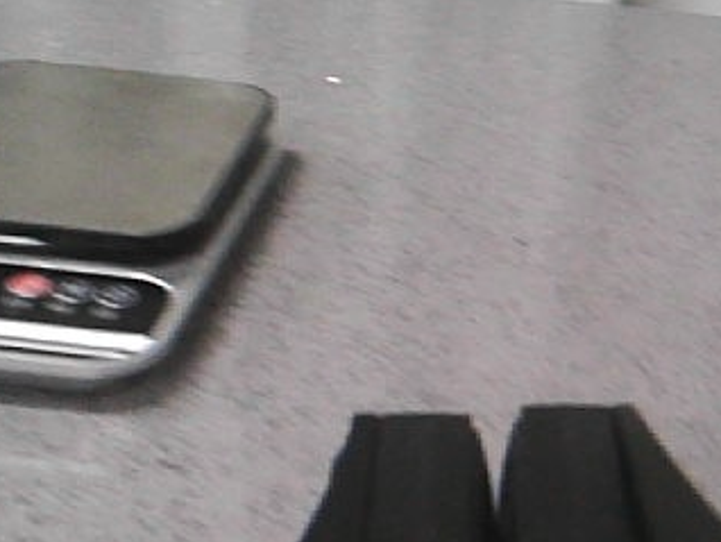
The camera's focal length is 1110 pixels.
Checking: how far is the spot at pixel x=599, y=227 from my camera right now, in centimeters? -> 48.3 centimeters
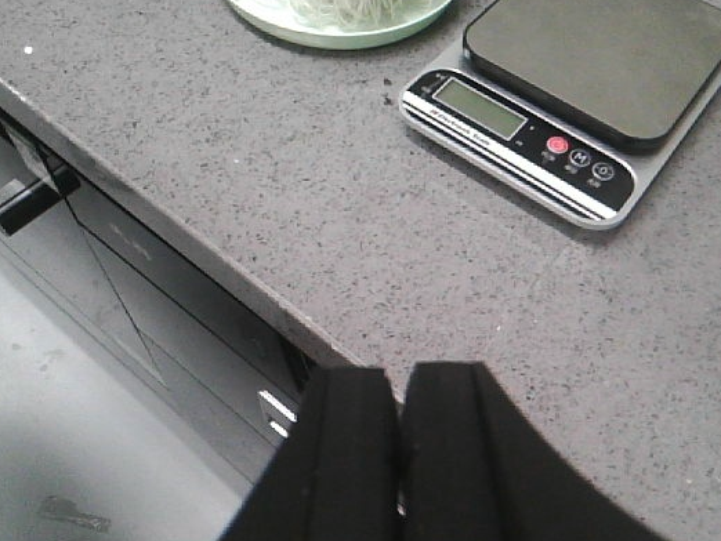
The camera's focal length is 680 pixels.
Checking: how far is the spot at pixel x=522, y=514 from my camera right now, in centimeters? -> 7.5 centimeters
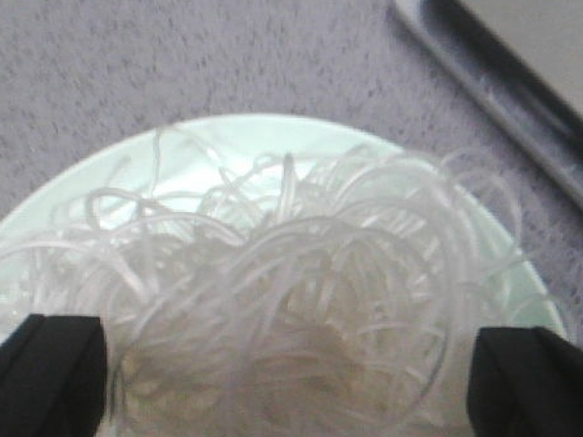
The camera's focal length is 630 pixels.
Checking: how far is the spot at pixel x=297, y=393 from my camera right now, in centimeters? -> 14.7 centimeters
